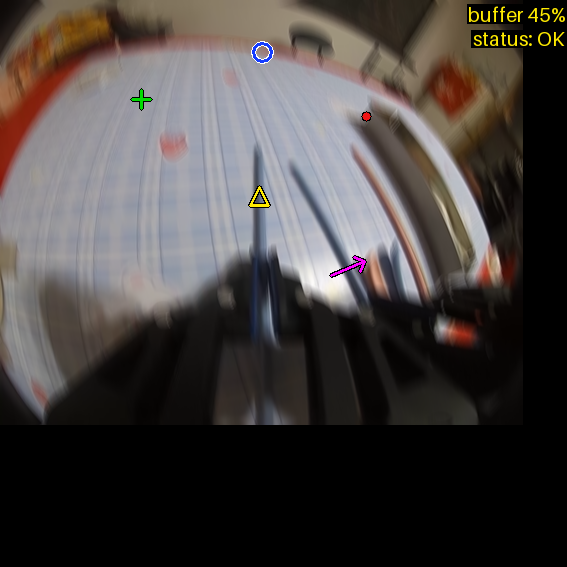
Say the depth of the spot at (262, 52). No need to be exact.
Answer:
14 inches.
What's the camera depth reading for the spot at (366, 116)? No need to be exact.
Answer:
10 inches.
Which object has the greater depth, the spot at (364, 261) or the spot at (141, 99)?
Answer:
The spot at (141, 99).
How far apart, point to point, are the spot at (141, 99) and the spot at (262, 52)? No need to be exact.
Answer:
12 inches.
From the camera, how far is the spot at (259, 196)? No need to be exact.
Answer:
6 inches.
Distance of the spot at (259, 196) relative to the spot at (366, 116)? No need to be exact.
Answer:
10 inches.
